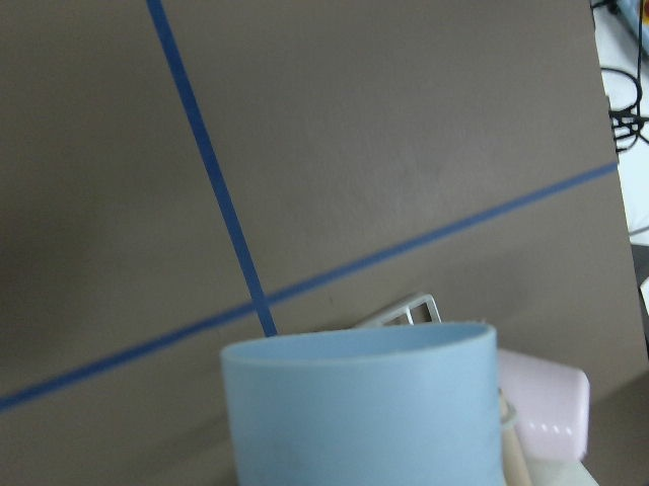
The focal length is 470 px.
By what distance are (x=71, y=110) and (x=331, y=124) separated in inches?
7.22

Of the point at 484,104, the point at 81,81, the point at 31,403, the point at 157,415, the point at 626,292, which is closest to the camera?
the point at 81,81

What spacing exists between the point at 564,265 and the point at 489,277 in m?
0.10

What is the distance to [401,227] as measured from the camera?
1.351 feet

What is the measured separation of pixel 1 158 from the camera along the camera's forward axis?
297 millimetres

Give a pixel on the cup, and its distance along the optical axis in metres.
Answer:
(366, 405), 0.108 metres

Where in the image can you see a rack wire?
(406,309)

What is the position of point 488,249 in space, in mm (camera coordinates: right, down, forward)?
(156, 8, 451)

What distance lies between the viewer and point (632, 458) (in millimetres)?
597

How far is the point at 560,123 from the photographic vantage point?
45.8 cm

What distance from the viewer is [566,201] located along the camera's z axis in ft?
1.57

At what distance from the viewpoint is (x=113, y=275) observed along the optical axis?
1.093 ft

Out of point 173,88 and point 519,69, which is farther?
point 519,69

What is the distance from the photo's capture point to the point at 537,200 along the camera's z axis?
0.46 meters

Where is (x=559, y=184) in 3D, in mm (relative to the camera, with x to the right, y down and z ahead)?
(234, -57, 470)

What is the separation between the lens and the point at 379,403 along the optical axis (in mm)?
109

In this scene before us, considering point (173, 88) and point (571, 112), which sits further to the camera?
point (571, 112)

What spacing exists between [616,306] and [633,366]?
3.64 inches

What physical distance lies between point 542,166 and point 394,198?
0.540ft
